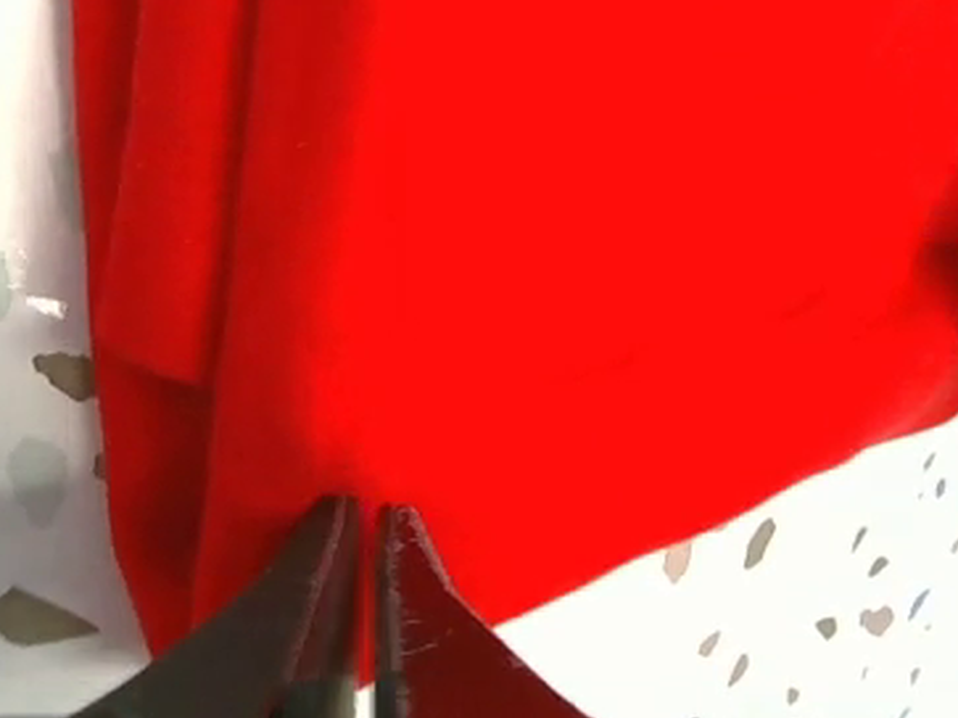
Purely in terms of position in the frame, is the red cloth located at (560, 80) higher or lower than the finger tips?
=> higher
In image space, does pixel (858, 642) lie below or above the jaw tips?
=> below
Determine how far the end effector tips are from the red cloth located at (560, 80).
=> ~3.2 in
